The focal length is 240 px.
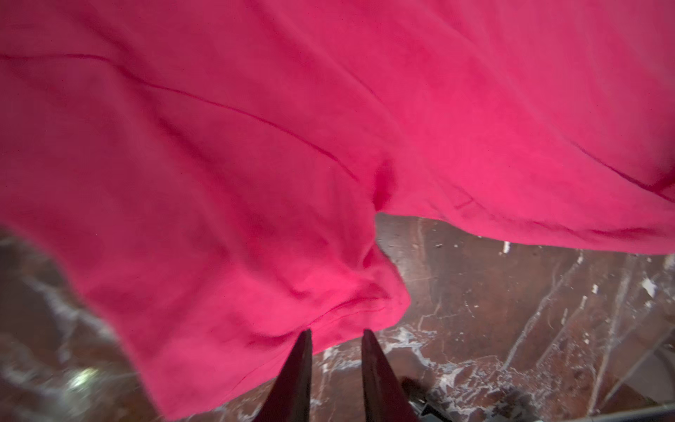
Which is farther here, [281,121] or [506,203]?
[506,203]

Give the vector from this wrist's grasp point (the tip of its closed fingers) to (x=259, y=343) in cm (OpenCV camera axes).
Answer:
(-4.6, 2.5, 5.0)

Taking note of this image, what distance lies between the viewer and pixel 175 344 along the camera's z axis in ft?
0.43

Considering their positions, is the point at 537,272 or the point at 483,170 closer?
the point at 483,170

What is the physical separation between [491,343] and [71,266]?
0.28 meters

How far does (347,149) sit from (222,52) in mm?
73

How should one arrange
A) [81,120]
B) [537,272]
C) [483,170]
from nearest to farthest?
1. [81,120]
2. [483,170]
3. [537,272]

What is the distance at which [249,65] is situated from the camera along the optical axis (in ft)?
0.37

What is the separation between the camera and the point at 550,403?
235mm

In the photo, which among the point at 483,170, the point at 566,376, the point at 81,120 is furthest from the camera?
the point at 566,376

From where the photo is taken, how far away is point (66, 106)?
3.95 inches

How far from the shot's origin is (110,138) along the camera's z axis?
0.11 m

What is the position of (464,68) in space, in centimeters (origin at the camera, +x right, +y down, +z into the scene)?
(7.3, -7.6, 13.5)

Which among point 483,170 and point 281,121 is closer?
point 281,121

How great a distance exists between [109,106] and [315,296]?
134 millimetres

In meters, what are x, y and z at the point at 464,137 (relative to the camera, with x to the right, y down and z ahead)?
(0.079, -0.042, 0.145)

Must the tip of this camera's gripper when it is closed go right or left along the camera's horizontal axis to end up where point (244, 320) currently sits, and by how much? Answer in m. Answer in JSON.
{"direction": "left", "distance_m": 0.054}

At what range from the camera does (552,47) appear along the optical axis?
0.473 feet

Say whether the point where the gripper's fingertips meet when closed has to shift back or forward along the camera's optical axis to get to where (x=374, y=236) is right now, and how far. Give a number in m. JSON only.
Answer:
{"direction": "forward", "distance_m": 0.050}

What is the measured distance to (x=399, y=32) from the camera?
12.2 cm

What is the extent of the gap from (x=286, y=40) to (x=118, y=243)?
0.12m

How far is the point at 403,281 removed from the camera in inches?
6.38

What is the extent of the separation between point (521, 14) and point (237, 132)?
0.17 m

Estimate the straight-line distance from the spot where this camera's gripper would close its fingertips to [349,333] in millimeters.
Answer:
65

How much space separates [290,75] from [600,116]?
214mm

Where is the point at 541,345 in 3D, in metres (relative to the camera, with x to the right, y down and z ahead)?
(0.184, 0.114, 0.212)

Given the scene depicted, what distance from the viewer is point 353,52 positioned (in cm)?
12.0
